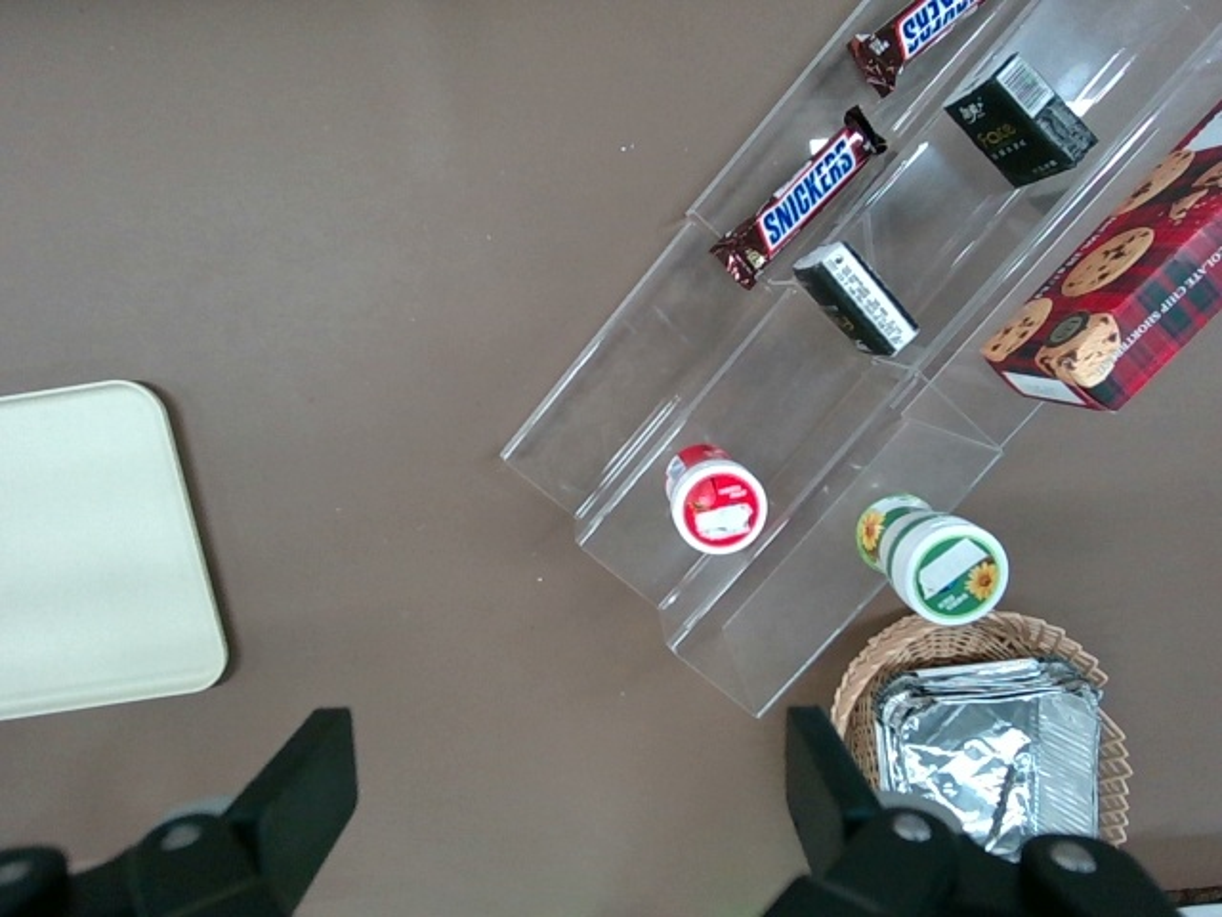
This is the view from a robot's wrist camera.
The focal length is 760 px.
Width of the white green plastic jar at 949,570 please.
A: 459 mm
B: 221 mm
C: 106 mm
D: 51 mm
D: 51 mm

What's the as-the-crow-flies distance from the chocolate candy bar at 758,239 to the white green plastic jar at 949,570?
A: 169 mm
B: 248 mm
B: 248 mm

